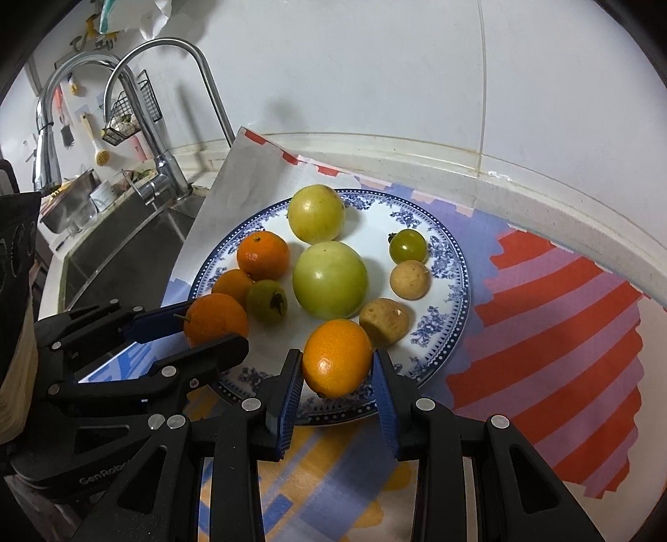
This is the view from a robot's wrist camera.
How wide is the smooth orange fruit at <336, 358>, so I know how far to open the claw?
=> 0.031 m
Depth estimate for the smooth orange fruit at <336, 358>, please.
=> 0.105 m
